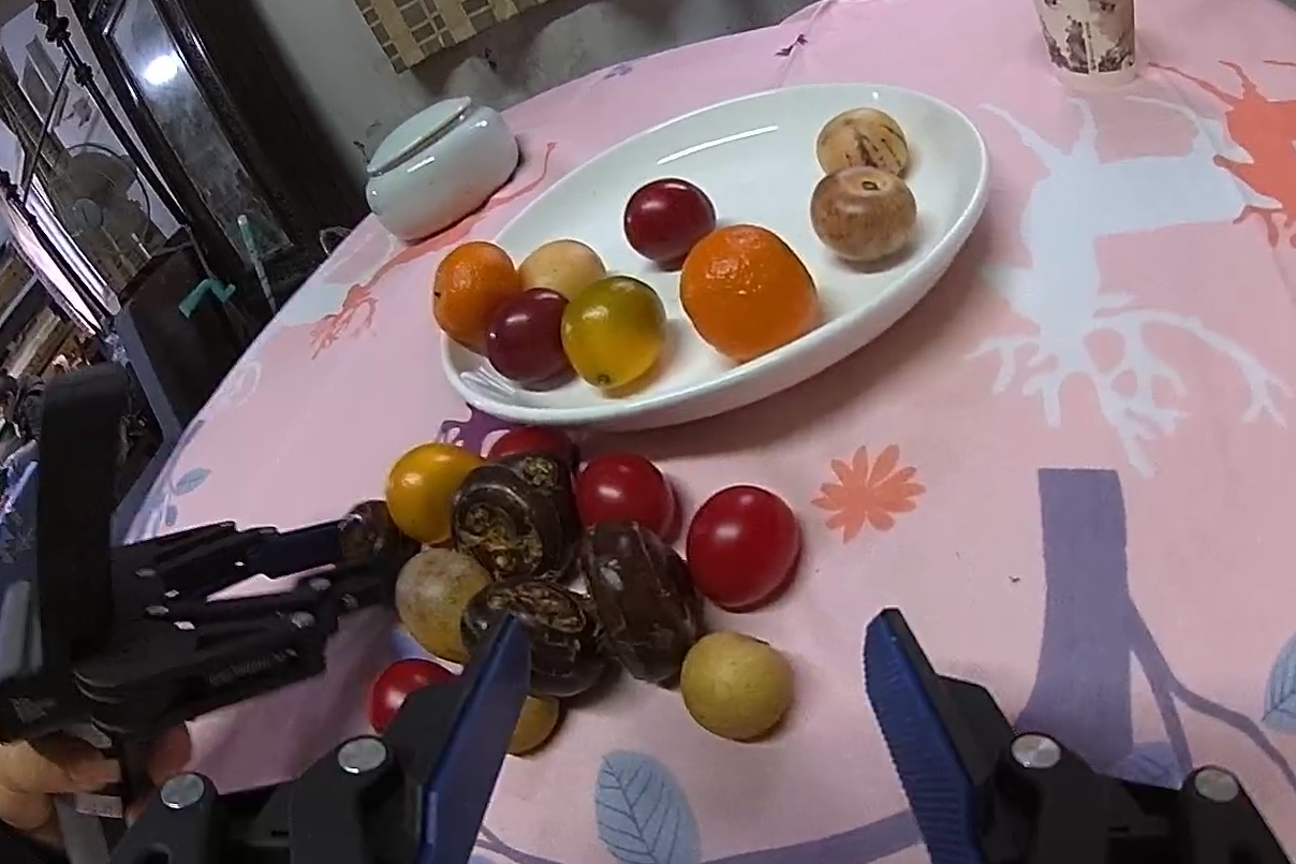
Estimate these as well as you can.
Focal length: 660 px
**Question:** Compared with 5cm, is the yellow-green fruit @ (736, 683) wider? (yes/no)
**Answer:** No.

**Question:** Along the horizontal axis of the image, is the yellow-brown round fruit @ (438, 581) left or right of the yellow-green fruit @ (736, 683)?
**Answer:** Left.

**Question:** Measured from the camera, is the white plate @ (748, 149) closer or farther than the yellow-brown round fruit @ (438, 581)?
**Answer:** Farther.

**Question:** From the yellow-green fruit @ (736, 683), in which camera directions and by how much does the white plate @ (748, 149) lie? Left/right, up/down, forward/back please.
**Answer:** Right by 1.8cm; up by 22.2cm; forward by 19.6cm.

